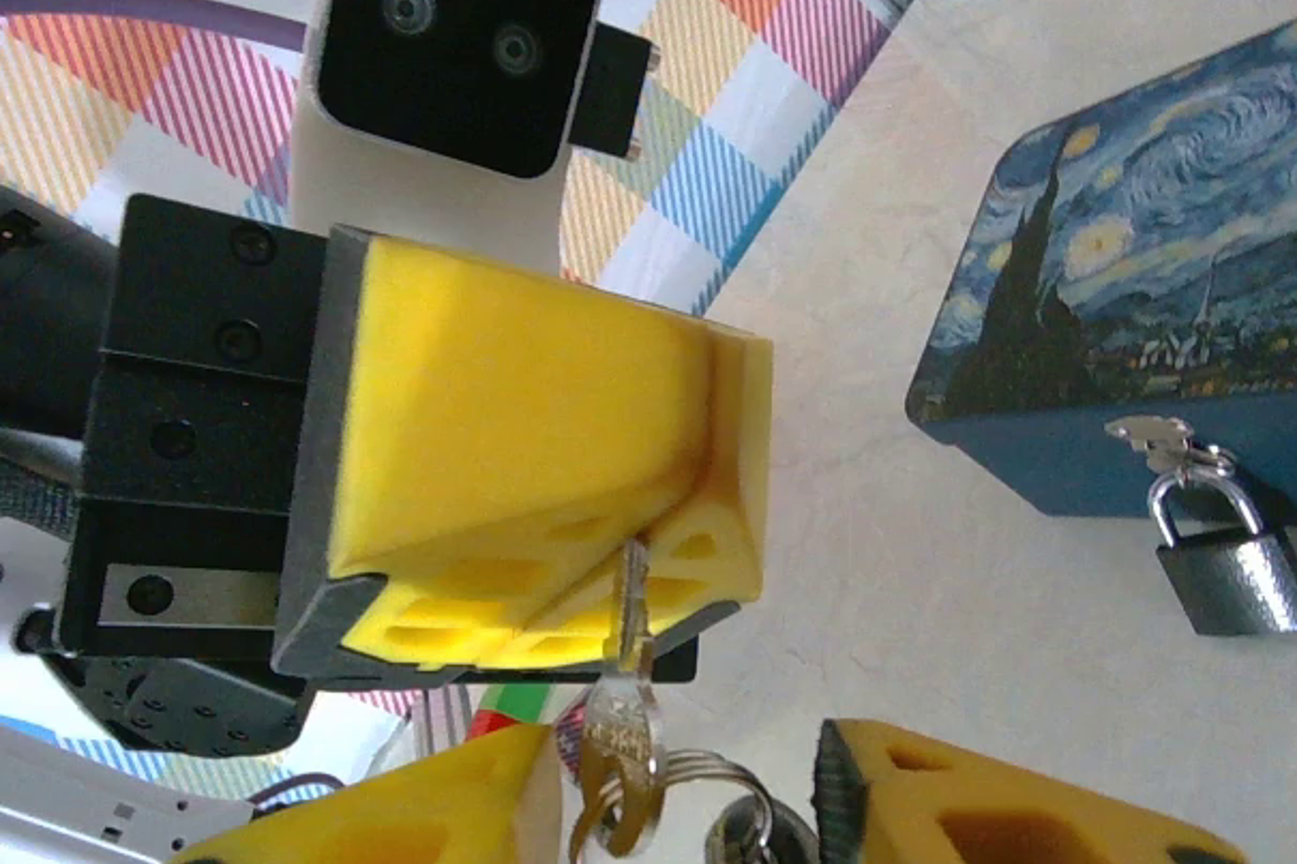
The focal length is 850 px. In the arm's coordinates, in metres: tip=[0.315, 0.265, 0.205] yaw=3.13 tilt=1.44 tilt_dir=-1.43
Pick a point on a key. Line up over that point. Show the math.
Key: at (627, 684)
Where the gripper would land: (689, 768)
Gap right in the picture ≈ 0.004 m
Gap up in the picture ≈ 0.003 m
Picture right, in the arm's axes = (cos(yaw), sin(yaw)) = (cos(3.13), sin(3.13)) = (-1.000, 0.012)
Picture up, in the arm's axes = (-sin(yaw), cos(yaw)) = (-0.012, -1.000)
Move = gap right × picture right + gap up × picture up = 0.004 × (-1.000, 0.012) + 0.003 × (-0.012, -1.000) = (-0.004, -0.003) m
Goal = tip + move = (0.315, 0.265) + (-0.004, -0.003) = (0.311, 0.262) m
Length of the move = √((-0.004)² + (-0.003)²) = 0.005 m
Lined up to begin with (within 0.02 m)? 0.005 < 0.02, so yes
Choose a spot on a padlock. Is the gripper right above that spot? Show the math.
Padlock: at (1227, 560)
Where the gripper would land: (689, 768)
Gap right in the picture ≈ 0.038 m
Gap up in the picture ≈ 0.109 m
Picture right, in the arm's axes = (cos(yaw), sin(yaw)) = (cos(3.13), sin(3.13)) = (-1.000, 0.012)
Picture up, in the arm's axes = (-sin(yaw), cos(yaw)) = (-0.012, -1.000)
Move = gap right × picture right + gap up × picture up = 0.038 × (-1.000, 0.012) + 0.109 × (-0.012, -1.000) = (-0.039, -0.109) m
Goal = tip + move = (0.315, 0.265) + (-0.039, -0.109) = (0.276, 0.156) m
Length of the move = √((-0.039)² + (-0.109)²) = 0.116 m
Lined up (within 0.02 m)? 0.116 ≥ 0.02, so no
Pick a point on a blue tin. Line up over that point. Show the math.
Blue tin: at (1158, 256)
Where the gripper would land: (689, 768)
Gap right in the picture ≈ 0.075 m
Gap up in the picture ≈ 0.168 m
Picture right, in the arm's axes = (cos(yaw), sin(yaw)) = (cos(3.13), sin(3.13)) = (-1.000, 0.012)
Picture up, in the arm's axes = (-sin(yaw), cos(yaw)) = (-0.012, -1.000)
Move = gap right × picture right + gap up × picture up = 0.075 × (-1.000, 0.012) + 0.168 × (-0.012, -1.000) = (-0.077, -0.167) m
Goal = tip + move = (0.315, 0.265) + (-0.077, -0.167) = (0.238, 0.098) m
Length of the move = √((-0.077)² + (-0.167)²) = 0.184 m
Lined up to begin with (within 0.02 m)? 0.184 ≥ 0.02, so no
